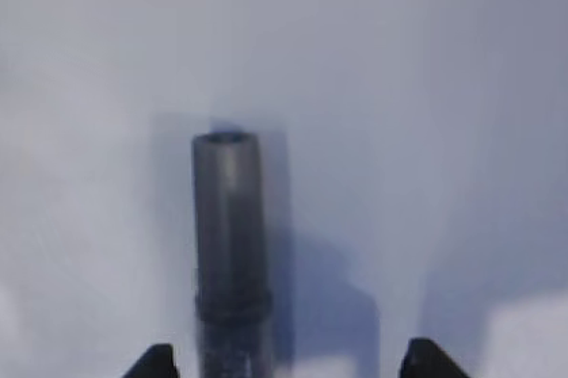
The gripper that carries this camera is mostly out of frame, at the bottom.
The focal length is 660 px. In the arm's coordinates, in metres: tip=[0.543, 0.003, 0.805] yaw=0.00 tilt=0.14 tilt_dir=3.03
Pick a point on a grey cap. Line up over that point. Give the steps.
Grey cap: pixel (231, 226)
Spot straight below the gripper: (284, 355)
Error right in the image: about -0.009 m
Error up in the image: about 0.026 m
Image right, in the arm's axes = (cos(yaw), sin(yaw)) = (cos(0.00), sin(0.00)) = (1.000, 0.000)
Image up, in the arm's axes = (-sin(yaw), cos(yaw)) = (0.000, 1.000)
Move = error right * image right + error up * image up = -0.009 * (1.000, 0.000) + 0.026 * (0.000, 1.000) = (-0.009, 0.026) m
Target = tip + move = (0.543, 0.003) + (-0.009, 0.026) = (0.534, 0.029) m
Distance to move = sqrt((-0.009)^2 + 0.026^2) = 0.028 m
Lined up before moving (within 0.02 m)? 0.028 >= 0.02, so no
